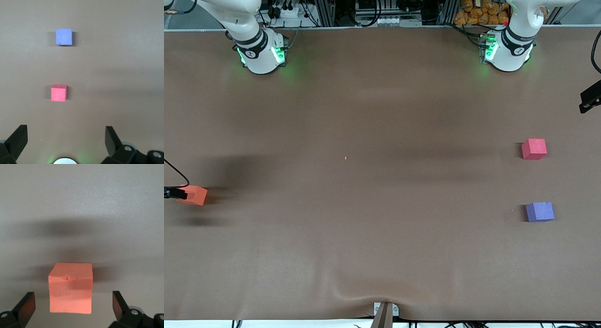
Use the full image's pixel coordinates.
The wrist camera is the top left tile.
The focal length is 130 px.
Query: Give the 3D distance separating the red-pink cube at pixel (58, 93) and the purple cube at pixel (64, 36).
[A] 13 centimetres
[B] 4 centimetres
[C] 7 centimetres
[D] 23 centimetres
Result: [D] 23 centimetres
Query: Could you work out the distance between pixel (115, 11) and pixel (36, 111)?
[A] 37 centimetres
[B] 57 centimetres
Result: [B] 57 centimetres
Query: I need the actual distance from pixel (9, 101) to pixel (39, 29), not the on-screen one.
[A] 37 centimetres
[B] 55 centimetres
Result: [A] 37 centimetres
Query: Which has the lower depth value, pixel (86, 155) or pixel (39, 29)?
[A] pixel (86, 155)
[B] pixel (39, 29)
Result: [B] pixel (39, 29)
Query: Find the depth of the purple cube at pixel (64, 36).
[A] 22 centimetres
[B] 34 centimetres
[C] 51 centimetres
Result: [C] 51 centimetres
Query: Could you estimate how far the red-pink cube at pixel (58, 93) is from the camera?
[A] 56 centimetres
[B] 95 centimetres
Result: [A] 56 centimetres
